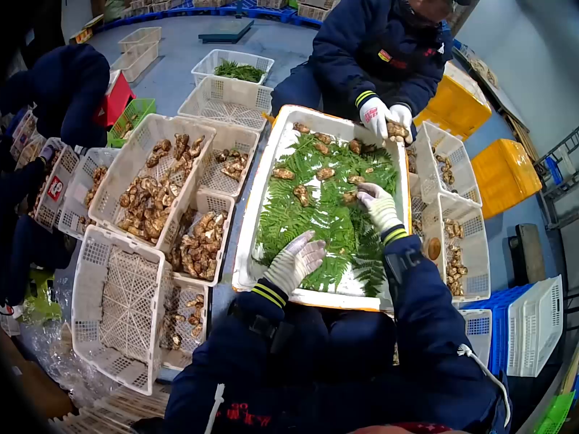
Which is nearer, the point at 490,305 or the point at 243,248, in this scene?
the point at 243,248

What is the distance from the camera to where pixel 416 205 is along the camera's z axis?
114.7 cm

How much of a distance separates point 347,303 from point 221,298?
1.942 feet

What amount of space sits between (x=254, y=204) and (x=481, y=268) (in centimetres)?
105.9

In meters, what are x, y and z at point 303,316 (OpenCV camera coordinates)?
(0.027, 0.216, 0.448)

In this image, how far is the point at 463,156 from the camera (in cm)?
100.8

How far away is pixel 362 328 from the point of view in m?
0.460

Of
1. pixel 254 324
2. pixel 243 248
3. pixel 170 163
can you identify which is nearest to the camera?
pixel 254 324

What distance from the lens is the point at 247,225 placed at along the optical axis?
509 mm

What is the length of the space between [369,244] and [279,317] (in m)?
0.373

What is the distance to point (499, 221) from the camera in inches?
50.02

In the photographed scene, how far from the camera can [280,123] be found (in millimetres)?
641

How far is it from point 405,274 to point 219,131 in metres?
1.026

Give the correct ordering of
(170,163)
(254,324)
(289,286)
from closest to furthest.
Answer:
1. (254,324)
2. (289,286)
3. (170,163)

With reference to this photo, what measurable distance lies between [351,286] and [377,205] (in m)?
0.252

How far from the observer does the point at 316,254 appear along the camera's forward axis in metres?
0.486

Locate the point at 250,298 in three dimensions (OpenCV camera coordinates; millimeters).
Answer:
(-77, 154, 398)

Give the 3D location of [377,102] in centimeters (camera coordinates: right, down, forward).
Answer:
(26.0, -35.0, 57.0)

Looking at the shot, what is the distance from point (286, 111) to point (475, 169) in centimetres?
138.3

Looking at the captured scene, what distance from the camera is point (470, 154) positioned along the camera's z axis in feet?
3.704

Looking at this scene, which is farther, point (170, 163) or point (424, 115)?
point (424, 115)

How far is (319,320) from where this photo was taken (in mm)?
488

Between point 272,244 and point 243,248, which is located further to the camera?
point 272,244
